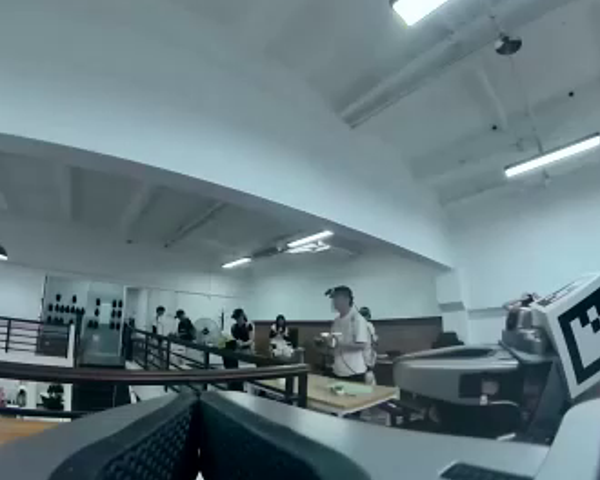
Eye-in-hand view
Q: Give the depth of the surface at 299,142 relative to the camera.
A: 2.38 metres
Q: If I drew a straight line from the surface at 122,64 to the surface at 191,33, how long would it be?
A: 0.80 metres
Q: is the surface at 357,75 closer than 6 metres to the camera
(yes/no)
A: Yes
